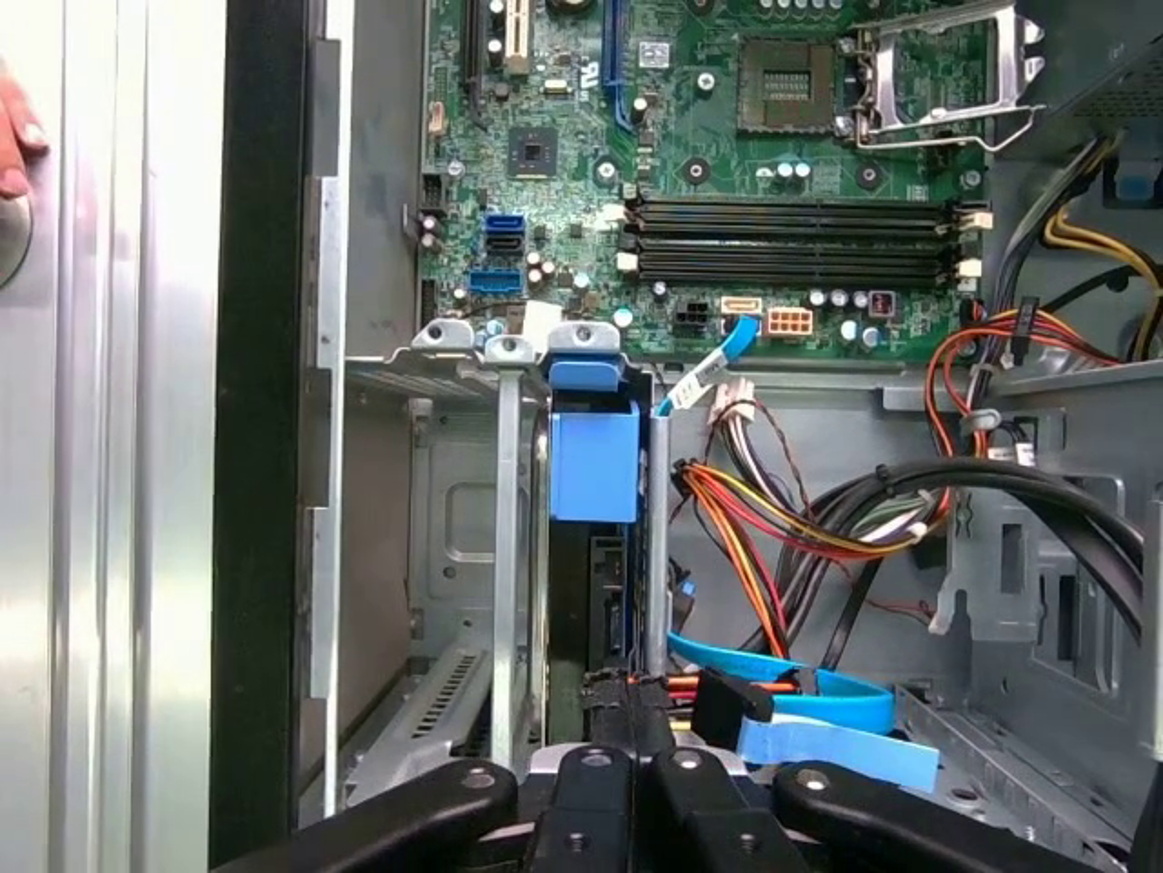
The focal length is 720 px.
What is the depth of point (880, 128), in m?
0.305
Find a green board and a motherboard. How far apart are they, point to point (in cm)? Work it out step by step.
Green board: at (676, 44), depth ≈ 31.2 cm
Motherboard: at (644, 164), depth ≈ 31.2 cm
Offset across the image ≈ 5.5 cm
Depth offset = 31.2 − 31.2 = 0.0 cm
Total distance = √(offset across the image² + depth offset²) = √(5.5² + 0.0²) = 5.5 cm
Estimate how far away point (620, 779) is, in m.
0.108
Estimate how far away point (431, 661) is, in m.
0.319
